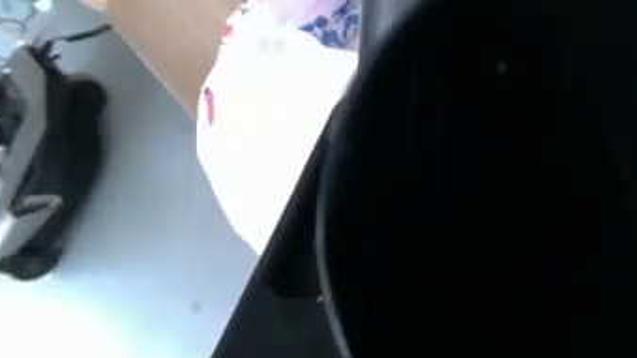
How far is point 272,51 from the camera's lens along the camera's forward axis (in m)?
0.34

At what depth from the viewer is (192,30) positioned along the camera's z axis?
1.890 ft

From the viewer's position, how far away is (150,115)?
74.70 inches

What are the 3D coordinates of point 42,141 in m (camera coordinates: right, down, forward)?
(-0.805, -0.117, 1.959)

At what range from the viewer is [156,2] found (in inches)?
24.64

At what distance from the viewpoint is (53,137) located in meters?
1.98

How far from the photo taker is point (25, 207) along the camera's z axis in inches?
78.53

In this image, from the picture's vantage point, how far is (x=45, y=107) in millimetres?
1963

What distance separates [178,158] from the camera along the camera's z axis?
176.3cm

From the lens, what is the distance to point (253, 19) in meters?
0.39

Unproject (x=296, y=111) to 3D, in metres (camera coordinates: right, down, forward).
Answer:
(-0.010, -0.035, 0.314)
